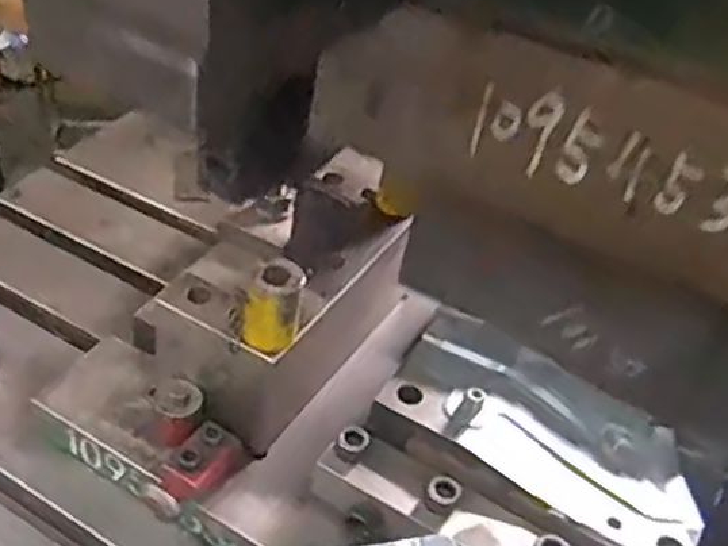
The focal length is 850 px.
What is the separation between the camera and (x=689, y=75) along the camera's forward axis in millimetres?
374

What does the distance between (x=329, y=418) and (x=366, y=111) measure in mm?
327

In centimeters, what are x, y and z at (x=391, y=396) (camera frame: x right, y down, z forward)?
(1.9, 9.5, 65.5)

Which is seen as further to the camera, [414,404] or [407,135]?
[414,404]

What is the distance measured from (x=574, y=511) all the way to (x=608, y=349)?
0.551 ft

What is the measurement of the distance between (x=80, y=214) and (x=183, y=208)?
117 mm

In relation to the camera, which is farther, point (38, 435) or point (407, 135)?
point (38, 435)

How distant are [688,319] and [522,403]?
211 mm

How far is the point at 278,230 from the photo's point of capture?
837mm

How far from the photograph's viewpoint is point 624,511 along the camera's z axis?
629mm

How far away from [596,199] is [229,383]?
33.3 cm

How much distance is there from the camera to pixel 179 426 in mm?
675

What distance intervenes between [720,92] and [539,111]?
0.068 metres

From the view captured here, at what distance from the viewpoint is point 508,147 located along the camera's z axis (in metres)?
0.422

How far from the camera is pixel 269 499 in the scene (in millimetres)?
636

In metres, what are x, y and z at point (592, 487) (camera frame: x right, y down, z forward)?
(0.159, 0.156, 0.638)

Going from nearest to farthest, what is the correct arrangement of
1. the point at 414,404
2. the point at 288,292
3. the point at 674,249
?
the point at 674,249, the point at 288,292, the point at 414,404

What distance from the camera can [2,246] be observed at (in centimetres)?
76.8

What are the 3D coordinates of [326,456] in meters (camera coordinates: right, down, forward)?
(-0.028, 0.137, 0.631)

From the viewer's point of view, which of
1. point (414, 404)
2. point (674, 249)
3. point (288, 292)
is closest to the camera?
point (674, 249)

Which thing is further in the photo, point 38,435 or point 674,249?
point 38,435

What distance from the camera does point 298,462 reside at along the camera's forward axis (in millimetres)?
665

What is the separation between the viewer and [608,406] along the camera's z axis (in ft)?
2.302
